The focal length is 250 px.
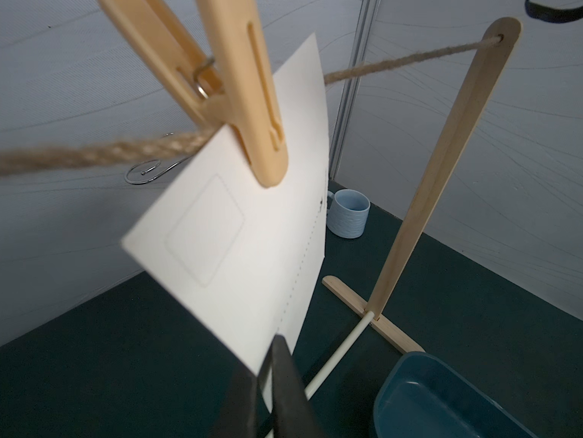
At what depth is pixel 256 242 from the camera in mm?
79

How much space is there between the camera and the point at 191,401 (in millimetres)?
380

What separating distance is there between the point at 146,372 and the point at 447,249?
0.72m

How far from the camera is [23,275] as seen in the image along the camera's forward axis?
34.5 centimetres

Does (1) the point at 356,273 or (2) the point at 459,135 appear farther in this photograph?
(1) the point at 356,273

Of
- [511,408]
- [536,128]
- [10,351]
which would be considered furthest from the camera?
[536,128]

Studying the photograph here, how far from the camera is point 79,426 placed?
13.10 inches

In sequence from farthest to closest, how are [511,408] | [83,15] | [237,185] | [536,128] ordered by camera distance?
1. [536,128]
2. [511,408]
3. [83,15]
4. [237,185]

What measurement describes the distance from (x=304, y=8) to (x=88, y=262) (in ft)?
2.08

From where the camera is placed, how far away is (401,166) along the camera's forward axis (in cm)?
79.0

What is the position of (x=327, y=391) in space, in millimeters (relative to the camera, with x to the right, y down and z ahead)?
(54, 255, 425)

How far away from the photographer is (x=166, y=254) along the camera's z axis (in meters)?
0.05

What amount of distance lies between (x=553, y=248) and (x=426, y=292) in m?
0.30

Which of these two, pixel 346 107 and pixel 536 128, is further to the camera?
pixel 346 107

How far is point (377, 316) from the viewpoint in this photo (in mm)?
513

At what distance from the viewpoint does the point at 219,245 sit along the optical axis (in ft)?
0.21

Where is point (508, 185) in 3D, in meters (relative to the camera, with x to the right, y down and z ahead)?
(0.492, -0.074, 0.640)

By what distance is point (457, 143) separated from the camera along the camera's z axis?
311 mm

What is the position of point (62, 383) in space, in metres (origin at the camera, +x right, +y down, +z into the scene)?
(-0.349, 0.234, 0.361)

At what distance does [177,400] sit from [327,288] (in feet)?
1.09

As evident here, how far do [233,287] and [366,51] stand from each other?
0.84 metres

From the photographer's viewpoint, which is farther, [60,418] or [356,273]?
[356,273]

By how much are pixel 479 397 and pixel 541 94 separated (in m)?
0.53
